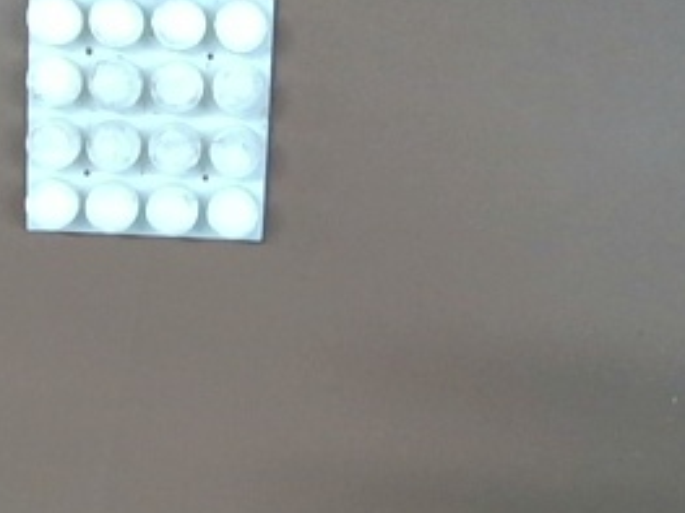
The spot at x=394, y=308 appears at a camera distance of 22 inches.
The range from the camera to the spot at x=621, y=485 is 23 inches.
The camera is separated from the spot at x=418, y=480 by 23 inches.
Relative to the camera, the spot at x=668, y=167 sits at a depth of 22 inches.
